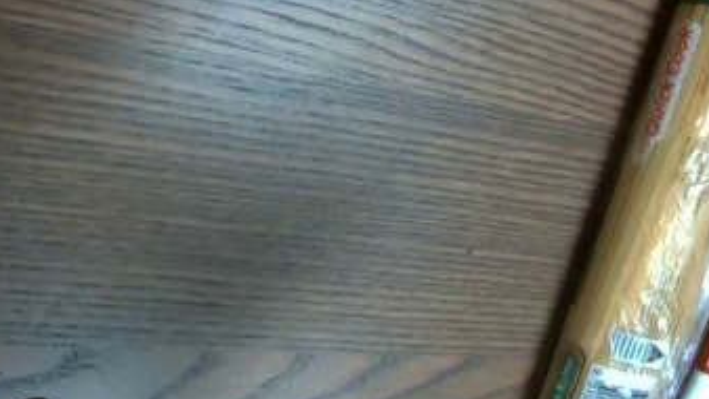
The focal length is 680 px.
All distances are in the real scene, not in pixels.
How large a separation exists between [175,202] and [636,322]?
0.162 m

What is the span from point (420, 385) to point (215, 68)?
0.132 metres

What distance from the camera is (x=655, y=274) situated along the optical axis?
232mm

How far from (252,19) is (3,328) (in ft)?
0.372

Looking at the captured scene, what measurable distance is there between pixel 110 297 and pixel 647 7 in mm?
205

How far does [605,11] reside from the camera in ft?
0.764

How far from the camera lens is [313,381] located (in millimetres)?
235

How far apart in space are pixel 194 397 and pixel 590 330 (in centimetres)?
13.9

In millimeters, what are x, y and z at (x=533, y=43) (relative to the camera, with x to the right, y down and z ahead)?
(62, -53, 228)

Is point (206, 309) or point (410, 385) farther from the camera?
point (410, 385)

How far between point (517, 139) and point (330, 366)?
0.102 metres

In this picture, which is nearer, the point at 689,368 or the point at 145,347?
the point at 145,347

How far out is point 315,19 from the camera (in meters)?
0.207

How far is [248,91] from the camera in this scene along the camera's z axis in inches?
8.12

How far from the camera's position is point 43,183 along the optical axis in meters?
0.197

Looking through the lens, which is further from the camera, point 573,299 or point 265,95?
point 573,299

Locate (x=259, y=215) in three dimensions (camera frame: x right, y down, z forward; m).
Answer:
(-0.029, 0.005, 0.216)

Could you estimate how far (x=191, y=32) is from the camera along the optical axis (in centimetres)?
19.8

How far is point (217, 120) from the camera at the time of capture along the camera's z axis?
0.675 ft

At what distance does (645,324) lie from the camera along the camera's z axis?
23.5 cm

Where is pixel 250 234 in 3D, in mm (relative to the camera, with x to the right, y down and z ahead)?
(-32, 11, 217)

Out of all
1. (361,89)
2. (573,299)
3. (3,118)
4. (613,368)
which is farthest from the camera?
(573,299)

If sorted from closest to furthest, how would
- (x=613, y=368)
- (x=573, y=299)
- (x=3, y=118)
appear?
(x=3, y=118) → (x=613, y=368) → (x=573, y=299)
